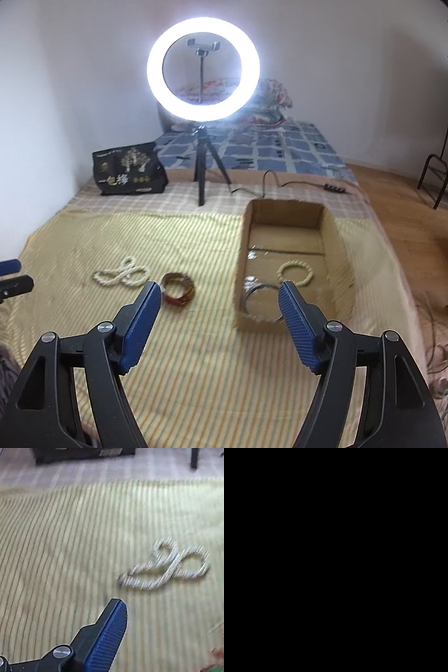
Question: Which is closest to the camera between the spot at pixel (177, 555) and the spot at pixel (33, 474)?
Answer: the spot at pixel (177, 555)

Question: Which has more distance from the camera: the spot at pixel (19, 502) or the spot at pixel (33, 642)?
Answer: the spot at pixel (19, 502)

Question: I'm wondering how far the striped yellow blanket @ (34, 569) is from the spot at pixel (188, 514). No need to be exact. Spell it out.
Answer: two hundred fifty-four millimetres

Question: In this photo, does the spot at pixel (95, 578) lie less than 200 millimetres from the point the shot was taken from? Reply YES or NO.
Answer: NO

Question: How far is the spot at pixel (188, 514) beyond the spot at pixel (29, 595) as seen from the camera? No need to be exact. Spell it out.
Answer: sixty-one millimetres

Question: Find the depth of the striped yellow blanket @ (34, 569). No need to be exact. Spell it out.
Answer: three hundred thirty-eight millimetres

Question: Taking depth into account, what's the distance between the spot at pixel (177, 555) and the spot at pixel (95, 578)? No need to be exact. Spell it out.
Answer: one hundred seventeen millimetres

